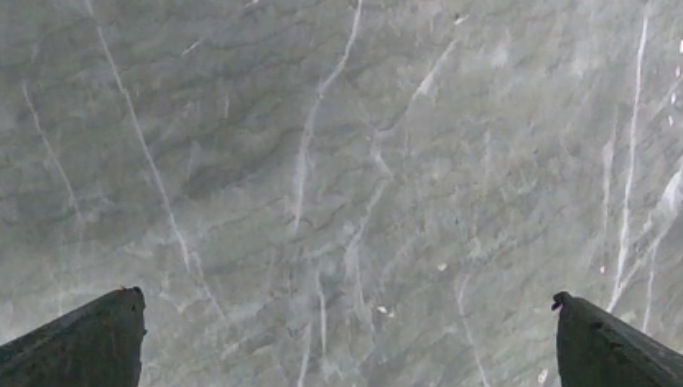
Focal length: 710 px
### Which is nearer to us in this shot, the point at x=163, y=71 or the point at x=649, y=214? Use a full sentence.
Of the point at x=163, y=71 and the point at x=649, y=214, the camera is closer to the point at x=163, y=71.

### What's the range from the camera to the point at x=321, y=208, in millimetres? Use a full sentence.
As far as I can tell, the point at x=321, y=208 is 226 millimetres from the camera.

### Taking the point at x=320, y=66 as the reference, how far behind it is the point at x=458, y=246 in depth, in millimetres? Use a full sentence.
The difference in camera distance, the point at x=458, y=246 minus the point at x=320, y=66, is 33 millimetres.

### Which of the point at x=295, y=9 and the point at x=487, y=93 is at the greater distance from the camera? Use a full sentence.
Out of the point at x=295, y=9 and the point at x=487, y=93, the one further from the camera is the point at x=487, y=93.

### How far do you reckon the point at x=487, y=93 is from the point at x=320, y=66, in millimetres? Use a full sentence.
As the crow flies, the point at x=487, y=93 to the point at x=320, y=66 is 64 millimetres.

